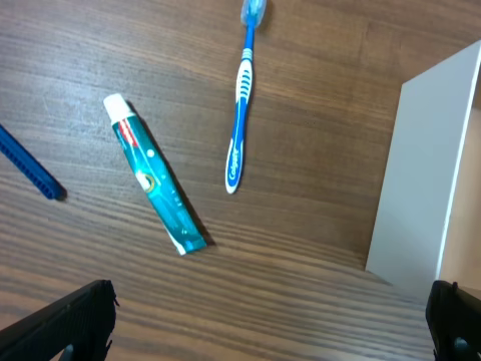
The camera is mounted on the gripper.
### Panning which way, right or left, would carry the teal toothpaste tube out of view before it ever reaches the centre?
right

### To remove the teal toothpaste tube from the shot by discarding one half, right or left, which half goes?
left

